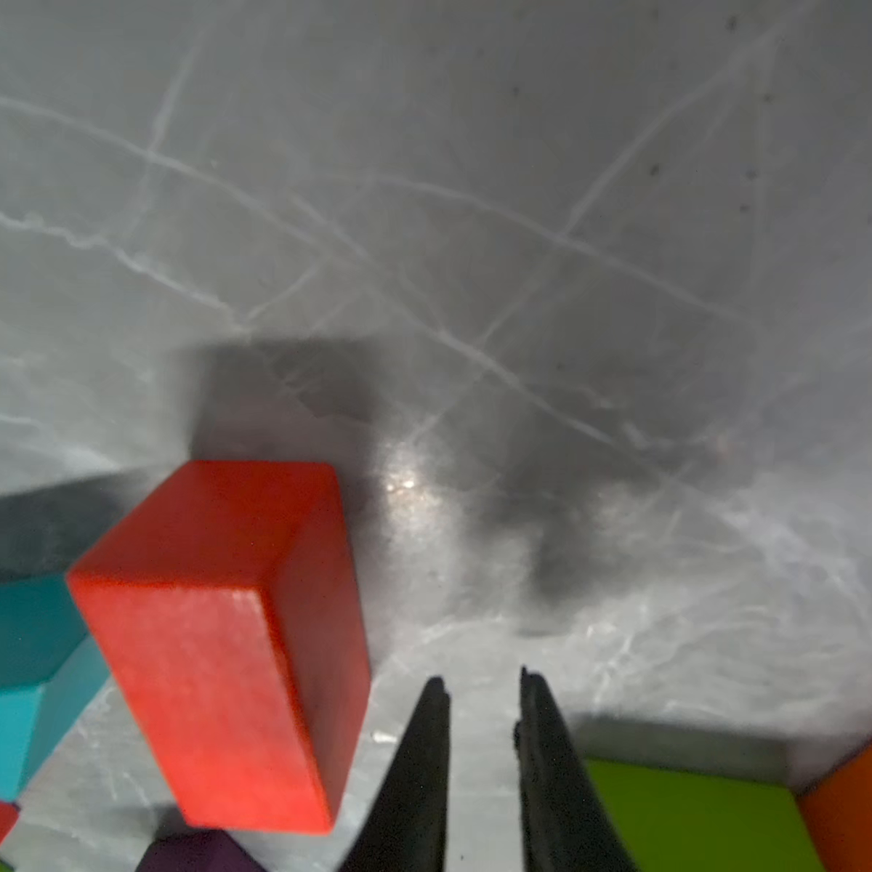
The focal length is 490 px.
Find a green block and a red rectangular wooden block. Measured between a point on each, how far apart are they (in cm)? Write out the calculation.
Green block: at (689, 822), depth ≈ 11.5 cm
Red rectangular wooden block: at (214, 591), depth ≈ 6.6 cm
Difference in the image plane ≈ 11.0 cm
Depth difference = 11.5 - 6.6 = 4.9 cm
Distance = √(difference in the image plane² + depth difference²) = √(11.0² + 4.9²) = 12.0 cm
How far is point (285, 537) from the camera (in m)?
0.07
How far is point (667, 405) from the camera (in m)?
0.08
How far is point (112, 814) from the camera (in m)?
0.16
